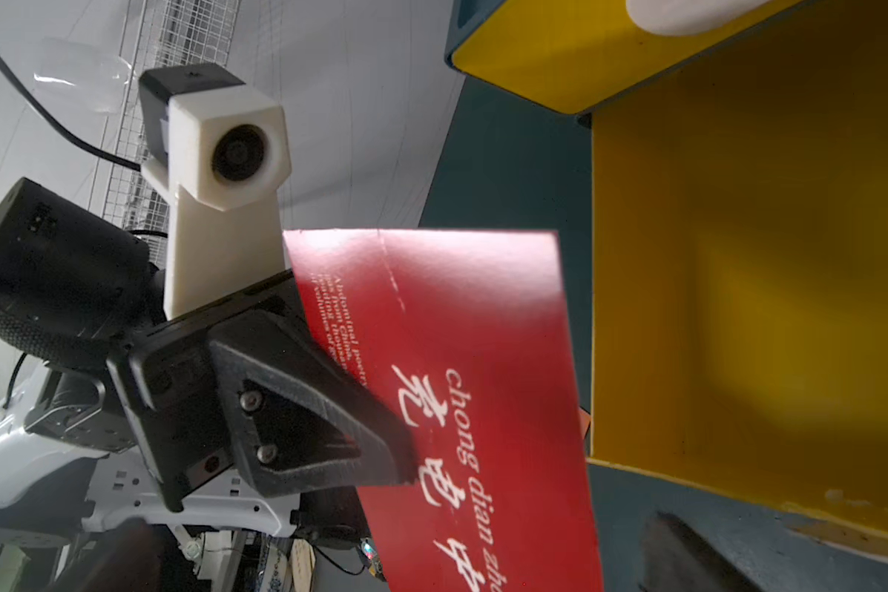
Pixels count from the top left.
The camera depth at the red postcard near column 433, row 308 is 12 cm.
Taken left-right from the claw, the red postcard is located 1 cm right.
